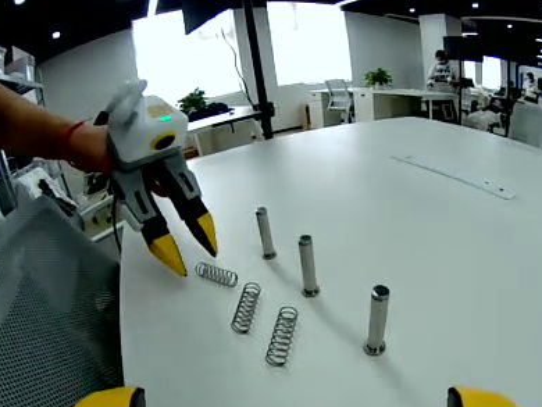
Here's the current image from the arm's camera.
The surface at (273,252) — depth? 32.5 cm
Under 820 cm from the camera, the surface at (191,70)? Yes
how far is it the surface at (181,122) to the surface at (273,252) 17.1 cm
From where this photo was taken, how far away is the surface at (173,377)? 19.2 cm
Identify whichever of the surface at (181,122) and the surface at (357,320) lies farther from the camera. The surface at (181,122)
